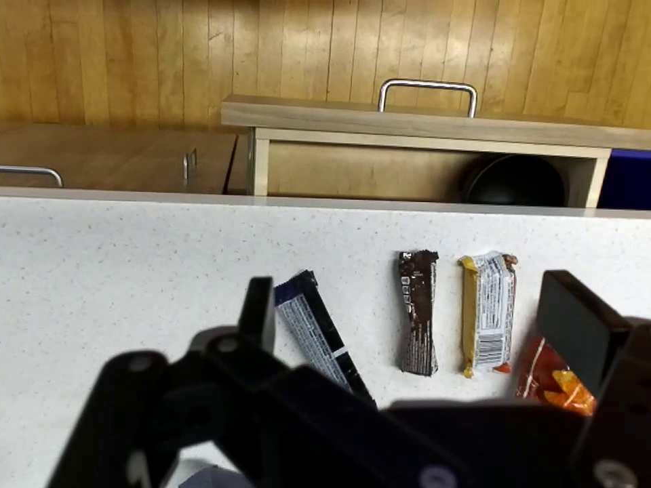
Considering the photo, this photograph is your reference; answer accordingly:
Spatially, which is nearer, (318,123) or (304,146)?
(318,123)

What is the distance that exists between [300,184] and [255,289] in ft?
1.429

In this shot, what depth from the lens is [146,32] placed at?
115.4cm

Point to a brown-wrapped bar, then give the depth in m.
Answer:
(419, 312), 0.461 m

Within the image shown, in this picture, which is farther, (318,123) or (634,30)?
(634,30)

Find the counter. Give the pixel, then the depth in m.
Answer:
(45, 304), 0.419 m

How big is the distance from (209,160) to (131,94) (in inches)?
20.58

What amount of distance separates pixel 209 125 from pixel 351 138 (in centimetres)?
84.9

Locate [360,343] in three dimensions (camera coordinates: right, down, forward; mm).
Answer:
(33, 96, 476)

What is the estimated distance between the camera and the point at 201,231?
418 millimetres

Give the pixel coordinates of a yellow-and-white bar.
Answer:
(490,316)

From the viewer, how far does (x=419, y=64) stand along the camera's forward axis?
122.8 cm

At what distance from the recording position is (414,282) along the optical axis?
1.481 feet

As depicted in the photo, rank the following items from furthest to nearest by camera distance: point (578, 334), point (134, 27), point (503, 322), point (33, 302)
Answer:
point (134, 27)
point (503, 322)
point (33, 302)
point (578, 334)

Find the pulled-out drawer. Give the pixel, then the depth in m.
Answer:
(338, 118), 0.434 m

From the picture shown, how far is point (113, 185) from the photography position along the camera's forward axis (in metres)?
0.601

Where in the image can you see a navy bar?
(321, 341)

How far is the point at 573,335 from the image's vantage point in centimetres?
14.2

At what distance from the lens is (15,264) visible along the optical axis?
405 millimetres

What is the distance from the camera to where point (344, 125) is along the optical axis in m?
0.438

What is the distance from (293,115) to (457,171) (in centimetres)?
24.7

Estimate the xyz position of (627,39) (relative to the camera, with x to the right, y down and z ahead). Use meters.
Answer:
(0.757, -0.514, 1.268)
